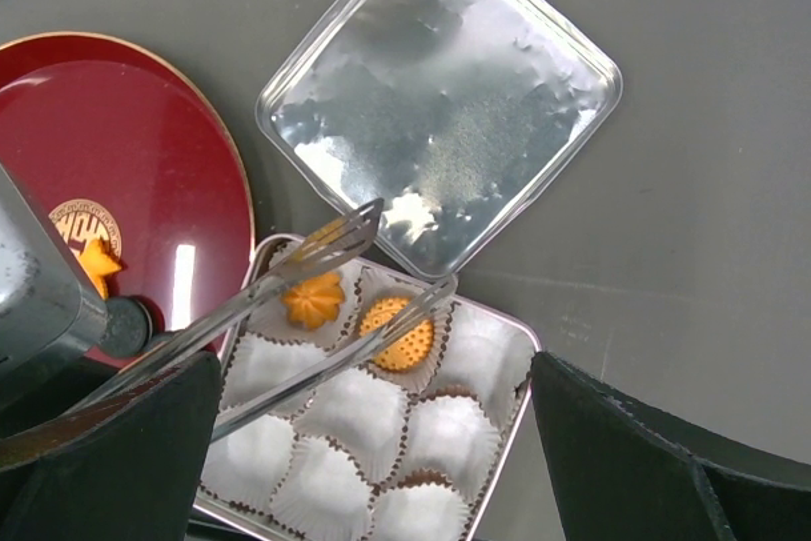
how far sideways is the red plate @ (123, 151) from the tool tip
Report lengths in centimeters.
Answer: left: 19.3 cm
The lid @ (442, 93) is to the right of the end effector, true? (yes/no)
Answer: yes
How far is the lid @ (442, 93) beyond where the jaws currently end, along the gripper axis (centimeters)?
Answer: roughly 24.7 cm
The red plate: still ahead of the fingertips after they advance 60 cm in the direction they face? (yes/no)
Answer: no
